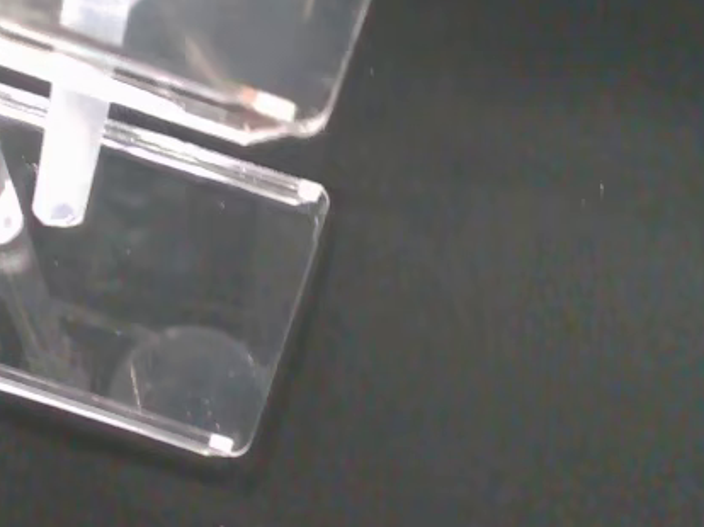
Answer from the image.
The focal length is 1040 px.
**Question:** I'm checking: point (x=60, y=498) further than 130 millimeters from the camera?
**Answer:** yes

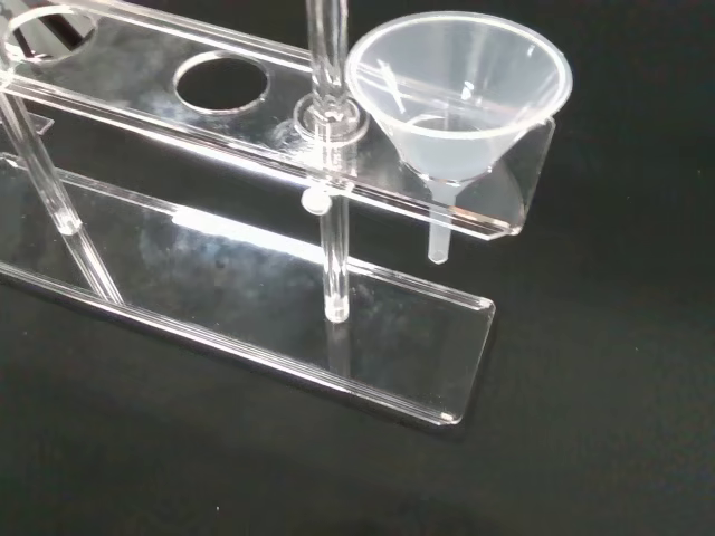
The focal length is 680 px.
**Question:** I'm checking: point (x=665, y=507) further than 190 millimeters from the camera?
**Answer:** yes

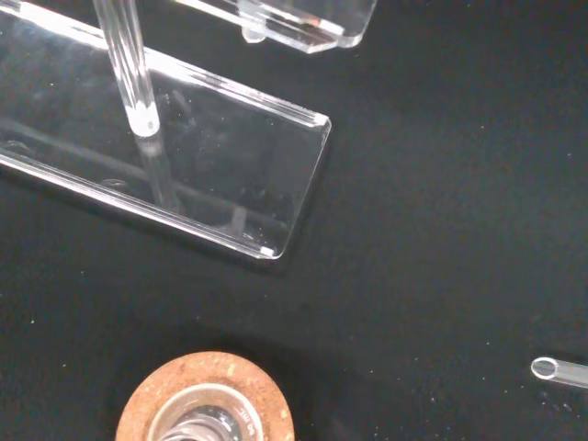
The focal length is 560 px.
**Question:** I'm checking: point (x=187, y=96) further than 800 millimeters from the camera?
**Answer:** no

